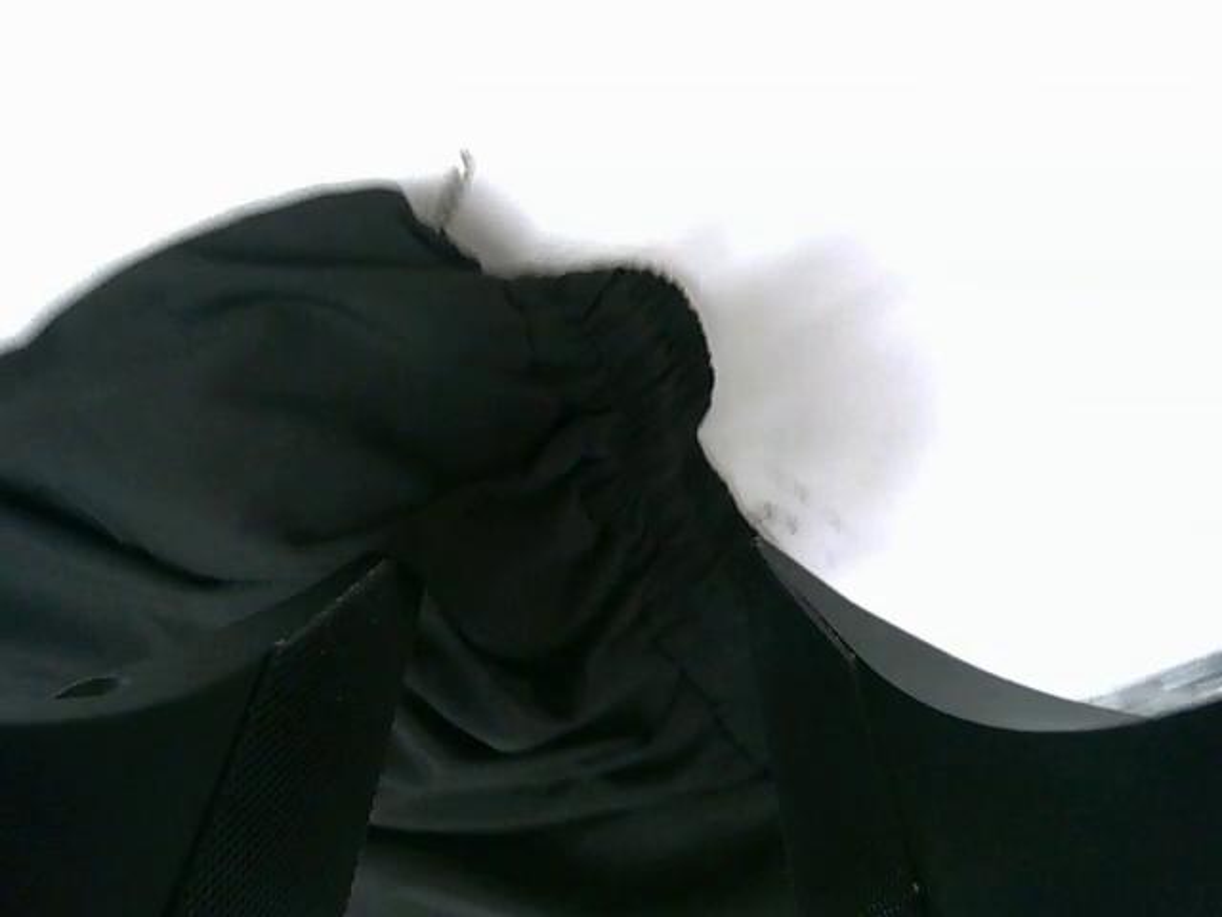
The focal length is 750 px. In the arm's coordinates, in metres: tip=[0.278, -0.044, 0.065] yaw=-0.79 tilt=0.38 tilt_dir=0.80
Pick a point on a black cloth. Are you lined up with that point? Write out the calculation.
Black cloth: pixel (302, 390)
Spot straight below the gripper: (589, 435)
Error right in the image ≈ -0.068 m
Error up in the image ≈ 0.017 m
Image right, in the arm's axes = (cos(yaw), sin(yaw)) = (cos(-0.79), sin(-0.79)) = (0.704, -0.710)
Image up, in the arm's axes = (-sin(yaw), cos(yaw)) = (0.710, 0.704)
Move = error right × image right + error up × image up = -0.068 × (0.704, -0.710) + 0.017 × (0.710, 0.704) = (-0.036, 0.060) m
Target = tip + move = (0.278, -0.044) + (-0.036, 0.060) = (0.242, 0.016) m
Distance to move = √((-0.036)² + 0.060²) = 0.070 m
Lined up (within 0.02 m)? 0.070 ≥ 0.02, so no
